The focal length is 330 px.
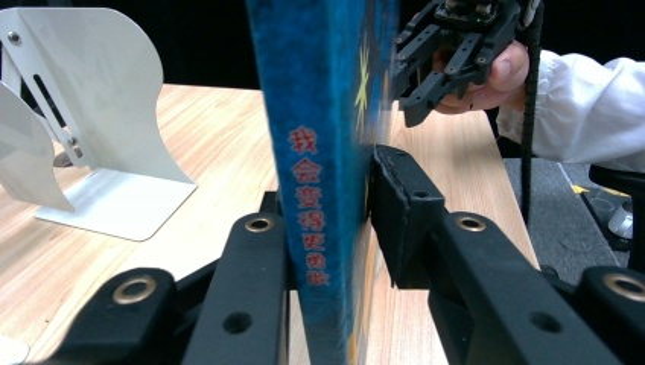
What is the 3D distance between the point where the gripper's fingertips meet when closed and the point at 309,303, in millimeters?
45

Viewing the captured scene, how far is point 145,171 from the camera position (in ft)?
1.20

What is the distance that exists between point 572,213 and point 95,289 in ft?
5.47

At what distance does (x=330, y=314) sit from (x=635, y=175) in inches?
17.72

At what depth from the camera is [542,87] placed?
34.1 centimetres

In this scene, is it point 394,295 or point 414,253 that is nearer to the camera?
point 414,253

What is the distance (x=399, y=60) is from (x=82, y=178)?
360 mm

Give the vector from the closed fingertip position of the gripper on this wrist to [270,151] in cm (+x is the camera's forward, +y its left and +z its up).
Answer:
(30.8, 7.1, 3.5)

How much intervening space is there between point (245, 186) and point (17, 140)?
18.9 cm

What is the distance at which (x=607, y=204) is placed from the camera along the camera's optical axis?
1.38 m

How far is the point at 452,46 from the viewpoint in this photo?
27.9 centimetres

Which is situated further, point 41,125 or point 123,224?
point 123,224

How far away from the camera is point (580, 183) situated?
1.54 m

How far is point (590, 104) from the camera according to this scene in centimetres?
32.7

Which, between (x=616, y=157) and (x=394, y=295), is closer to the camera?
(x=394, y=295)

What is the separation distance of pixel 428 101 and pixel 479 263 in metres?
0.21

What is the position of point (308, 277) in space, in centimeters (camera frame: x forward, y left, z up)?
(7.3, 0.3, -2.1)

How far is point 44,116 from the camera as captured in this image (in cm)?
33.0

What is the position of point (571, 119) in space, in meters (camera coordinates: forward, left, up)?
(0.337, -0.256, 0.065)

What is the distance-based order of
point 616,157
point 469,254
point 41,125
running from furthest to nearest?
point 616,157, point 41,125, point 469,254

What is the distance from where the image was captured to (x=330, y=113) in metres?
0.05

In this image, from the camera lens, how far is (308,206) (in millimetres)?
62

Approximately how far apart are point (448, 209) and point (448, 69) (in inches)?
5.28

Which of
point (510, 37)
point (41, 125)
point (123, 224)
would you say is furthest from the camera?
point (123, 224)

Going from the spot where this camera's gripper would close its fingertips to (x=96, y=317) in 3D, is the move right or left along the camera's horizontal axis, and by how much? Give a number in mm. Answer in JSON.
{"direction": "left", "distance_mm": 42}

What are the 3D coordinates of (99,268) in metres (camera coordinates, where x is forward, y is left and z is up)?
(0.270, 0.184, -0.071)

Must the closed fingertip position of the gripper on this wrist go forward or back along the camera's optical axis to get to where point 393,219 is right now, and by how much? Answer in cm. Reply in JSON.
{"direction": "back", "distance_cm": 2.1}
